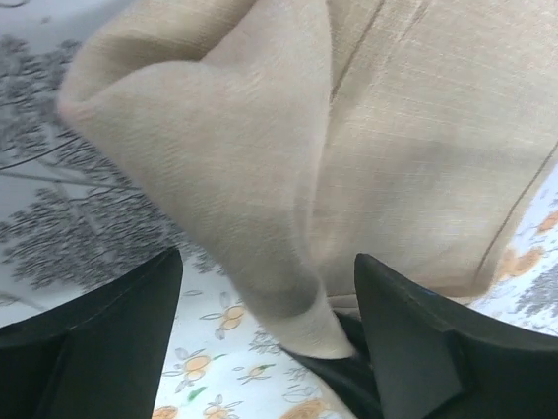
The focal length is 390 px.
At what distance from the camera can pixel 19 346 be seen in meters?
0.06

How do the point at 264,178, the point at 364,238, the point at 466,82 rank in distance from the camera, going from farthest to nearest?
1. the point at 364,238
2. the point at 466,82
3. the point at 264,178

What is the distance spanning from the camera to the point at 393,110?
156 millimetres

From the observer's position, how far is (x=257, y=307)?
0.15 meters

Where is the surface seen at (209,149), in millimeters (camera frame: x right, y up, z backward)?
(-18, 16, -102)

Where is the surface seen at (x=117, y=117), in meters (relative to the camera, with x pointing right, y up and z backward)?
(-0.039, 0.022, -0.092)

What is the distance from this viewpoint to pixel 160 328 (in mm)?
123

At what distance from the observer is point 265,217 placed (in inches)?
4.76

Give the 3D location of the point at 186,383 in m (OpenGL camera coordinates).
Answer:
(-0.048, -0.091, -0.199)

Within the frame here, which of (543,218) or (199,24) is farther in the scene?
(543,218)

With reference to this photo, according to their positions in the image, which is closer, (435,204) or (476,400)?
(476,400)

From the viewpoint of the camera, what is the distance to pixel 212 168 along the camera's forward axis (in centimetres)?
10.5

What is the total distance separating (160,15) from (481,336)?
10.6cm

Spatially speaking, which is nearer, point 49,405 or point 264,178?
point 49,405

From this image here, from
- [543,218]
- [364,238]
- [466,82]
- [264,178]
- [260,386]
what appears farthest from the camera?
[543,218]

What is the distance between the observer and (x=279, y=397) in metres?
0.25

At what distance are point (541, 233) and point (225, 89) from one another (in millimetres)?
274

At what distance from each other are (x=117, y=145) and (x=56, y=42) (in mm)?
31

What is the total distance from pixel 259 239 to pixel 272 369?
5.20 inches

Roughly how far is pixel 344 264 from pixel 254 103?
0.387 feet

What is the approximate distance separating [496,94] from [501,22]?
33mm

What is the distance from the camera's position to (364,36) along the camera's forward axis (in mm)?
132

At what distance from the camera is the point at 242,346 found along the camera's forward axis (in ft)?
0.66
